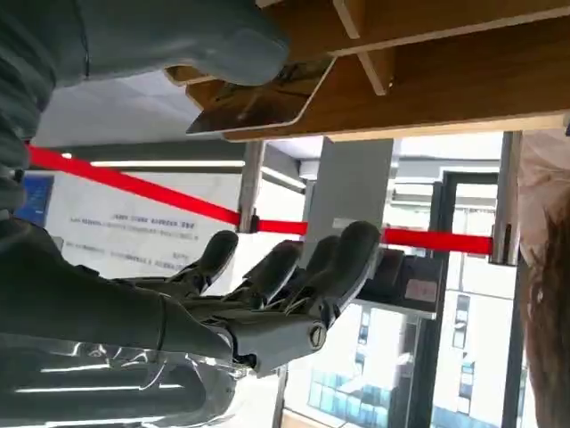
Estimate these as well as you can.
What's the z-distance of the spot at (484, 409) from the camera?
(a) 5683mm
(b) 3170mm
b

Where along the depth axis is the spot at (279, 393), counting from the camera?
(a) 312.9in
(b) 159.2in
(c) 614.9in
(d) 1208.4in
b

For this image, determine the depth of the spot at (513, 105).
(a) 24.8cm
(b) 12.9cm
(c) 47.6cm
b

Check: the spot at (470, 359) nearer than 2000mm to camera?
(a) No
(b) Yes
a

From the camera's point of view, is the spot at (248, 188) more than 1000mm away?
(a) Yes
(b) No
a

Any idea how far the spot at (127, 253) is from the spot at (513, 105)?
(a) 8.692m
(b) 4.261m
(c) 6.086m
b

